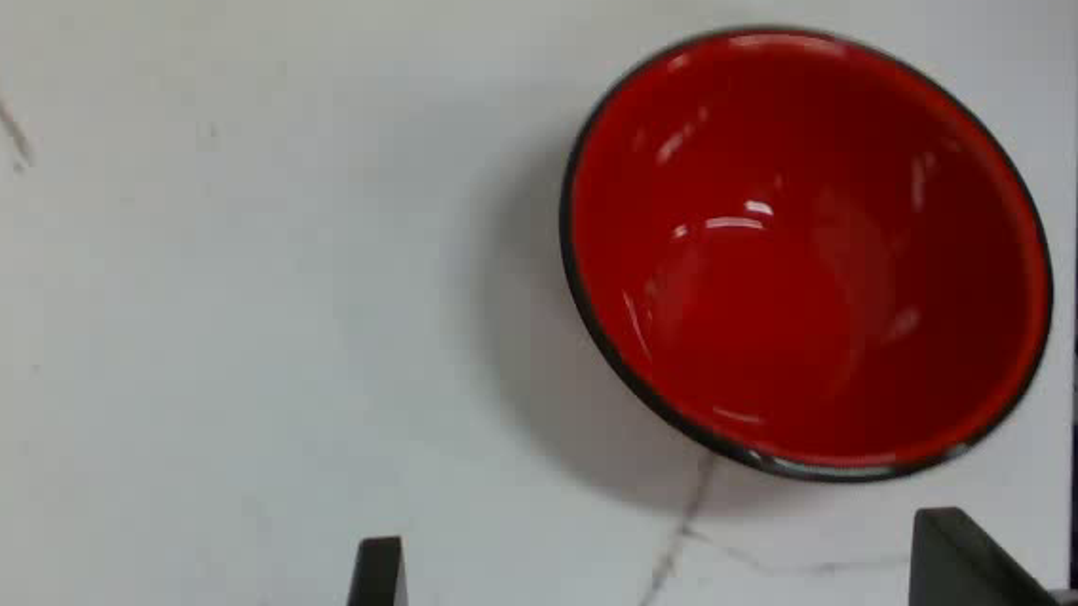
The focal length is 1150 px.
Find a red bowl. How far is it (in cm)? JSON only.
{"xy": [810, 253], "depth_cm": 41.1}
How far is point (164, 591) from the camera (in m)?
0.359
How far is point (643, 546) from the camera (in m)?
0.383
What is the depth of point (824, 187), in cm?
40.5
